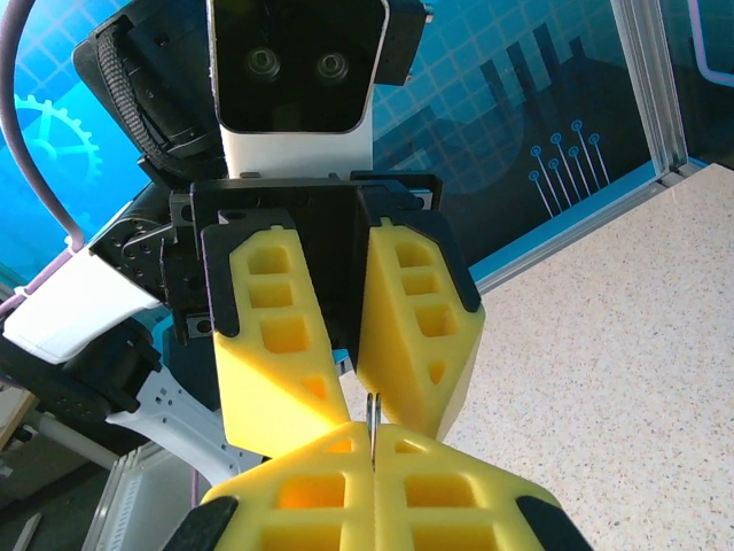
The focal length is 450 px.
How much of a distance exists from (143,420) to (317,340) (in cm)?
43.0

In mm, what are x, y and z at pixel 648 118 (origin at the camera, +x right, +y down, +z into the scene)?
(451, -260, 716)

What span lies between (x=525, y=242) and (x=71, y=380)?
709 mm

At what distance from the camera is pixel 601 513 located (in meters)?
0.45

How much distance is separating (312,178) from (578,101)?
69.6 centimetres

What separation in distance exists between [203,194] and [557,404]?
0.54 m

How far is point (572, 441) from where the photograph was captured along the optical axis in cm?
51.7

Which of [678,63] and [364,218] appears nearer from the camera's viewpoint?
[364,218]

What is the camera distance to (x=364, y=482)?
0.07 m

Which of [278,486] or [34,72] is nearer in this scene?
[278,486]

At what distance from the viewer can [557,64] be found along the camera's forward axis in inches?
26.24

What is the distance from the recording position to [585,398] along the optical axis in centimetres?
54.3

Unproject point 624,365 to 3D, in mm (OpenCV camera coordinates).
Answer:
(313, 104, 545)

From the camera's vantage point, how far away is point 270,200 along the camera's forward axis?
0.14m

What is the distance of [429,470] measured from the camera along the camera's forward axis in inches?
2.78

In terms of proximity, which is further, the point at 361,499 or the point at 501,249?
the point at 501,249

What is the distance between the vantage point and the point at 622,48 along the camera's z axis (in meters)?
0.66
